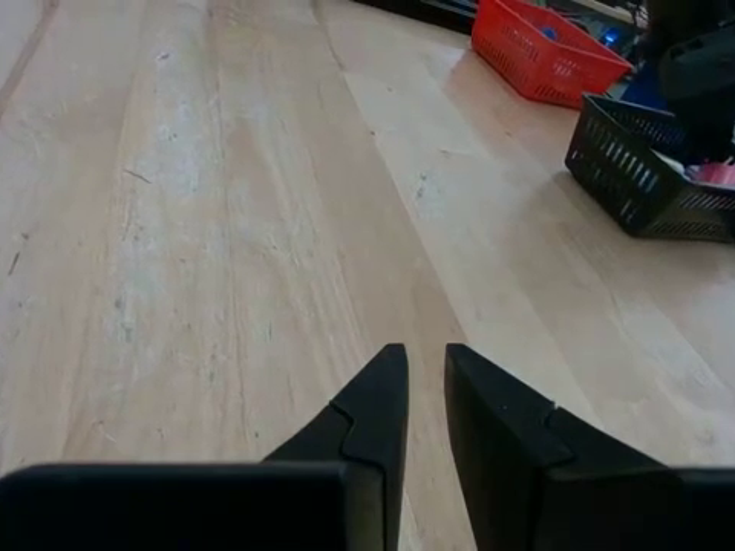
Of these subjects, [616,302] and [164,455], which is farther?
[616,302]

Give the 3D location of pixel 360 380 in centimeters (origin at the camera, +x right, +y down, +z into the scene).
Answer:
(-0.1, 1.8, 8.6)

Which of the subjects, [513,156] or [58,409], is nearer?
[58,409]

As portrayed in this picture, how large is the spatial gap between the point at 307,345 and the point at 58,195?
114mm

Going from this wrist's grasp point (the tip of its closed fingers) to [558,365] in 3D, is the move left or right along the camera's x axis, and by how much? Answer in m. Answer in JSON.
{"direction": "right", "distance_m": 0.071}

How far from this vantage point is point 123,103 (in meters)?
0.255

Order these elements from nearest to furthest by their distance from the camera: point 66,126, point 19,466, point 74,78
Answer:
1. point 19,466
2. point 66,126
3. point 74,78

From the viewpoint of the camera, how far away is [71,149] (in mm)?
217

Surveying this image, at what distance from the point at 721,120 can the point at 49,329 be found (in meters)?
0.381

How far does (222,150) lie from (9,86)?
0.326ft

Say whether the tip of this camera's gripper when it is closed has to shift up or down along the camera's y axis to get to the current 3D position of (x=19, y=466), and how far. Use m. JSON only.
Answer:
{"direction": "down", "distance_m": 0.028}

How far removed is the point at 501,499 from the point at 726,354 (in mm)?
264

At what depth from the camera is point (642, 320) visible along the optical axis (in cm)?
26.4

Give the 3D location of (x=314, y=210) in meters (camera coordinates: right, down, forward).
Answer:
(-0.025, -0.031, 0.241)

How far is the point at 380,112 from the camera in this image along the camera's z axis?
347 millimetres

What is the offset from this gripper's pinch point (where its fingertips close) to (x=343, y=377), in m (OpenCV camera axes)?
(-0.021, 0.017, 0.066)

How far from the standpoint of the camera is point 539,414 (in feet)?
0.234

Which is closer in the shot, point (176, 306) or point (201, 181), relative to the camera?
point (176, 306)

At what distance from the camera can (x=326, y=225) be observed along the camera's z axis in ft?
0.773

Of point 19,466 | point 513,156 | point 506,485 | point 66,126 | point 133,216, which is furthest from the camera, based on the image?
point 513,156

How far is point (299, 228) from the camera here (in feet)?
0.746

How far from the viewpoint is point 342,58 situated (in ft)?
1.316

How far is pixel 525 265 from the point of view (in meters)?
0.265

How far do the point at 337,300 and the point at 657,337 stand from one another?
0.174 meters

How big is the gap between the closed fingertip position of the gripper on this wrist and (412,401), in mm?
73

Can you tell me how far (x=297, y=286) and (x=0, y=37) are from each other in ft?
0.716

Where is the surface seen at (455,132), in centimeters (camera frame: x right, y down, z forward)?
(6.5, -10.5, 36.5)
